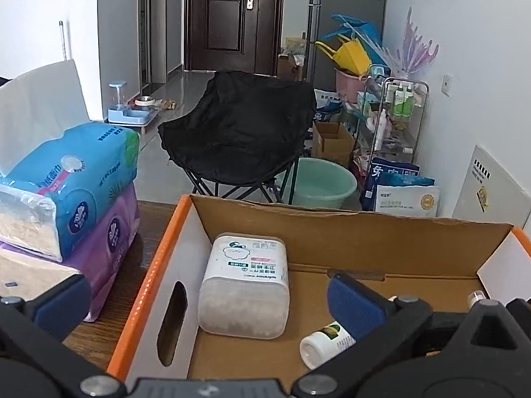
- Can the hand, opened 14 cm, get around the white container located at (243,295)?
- yes
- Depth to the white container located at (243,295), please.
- Roughly 26.0 cm from the viewpoint.
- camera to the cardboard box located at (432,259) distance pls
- It's 30.9 cm away.
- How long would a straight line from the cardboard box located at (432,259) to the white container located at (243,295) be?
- About 19.6 cm.
